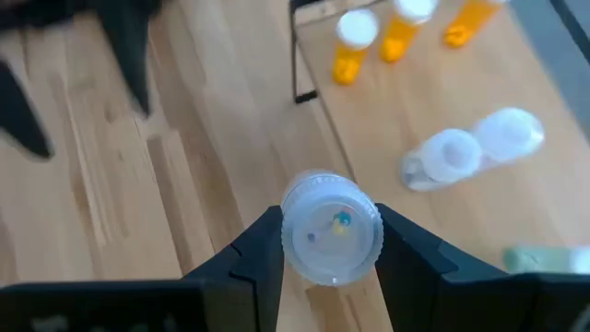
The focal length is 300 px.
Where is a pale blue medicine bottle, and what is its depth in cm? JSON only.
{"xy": [331, 239], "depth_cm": 9.4}
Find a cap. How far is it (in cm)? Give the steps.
Location: (288, 242)
Opposite edges: (332, 173), (332, 285)
Size in pixels = 285 − 173 = 112 px
Actual size ≈ 3.6 cm
Distance from the camera = focal length × actual size / size in pixels = 300 × 3.6 / 112 = 9.6 cm
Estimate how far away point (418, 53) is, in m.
0.265
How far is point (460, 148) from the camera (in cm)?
18.7
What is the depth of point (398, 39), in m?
0.236
